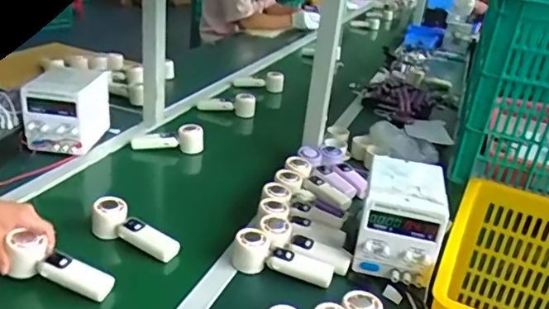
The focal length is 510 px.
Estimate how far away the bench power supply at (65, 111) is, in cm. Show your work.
Opposite edges: (21, 111), (110, 111)
True size ≈ 20.4 cm
Apparent size = 110 − 21 = 89 px
Depth = focal length × true size / apparent size = 510 × 20.4 / 89 = 116.9 cm
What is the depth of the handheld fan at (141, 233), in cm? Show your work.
Opposite edges: (91, 212), (180, 246)
True size ≈ 16.1 cm
Apparent size = √((180 − 91)² + (246 − 212)²) = 95 px
Depth = focal length × true size / apparent size = 510 × 16.1 / 95 = 86.4 cm
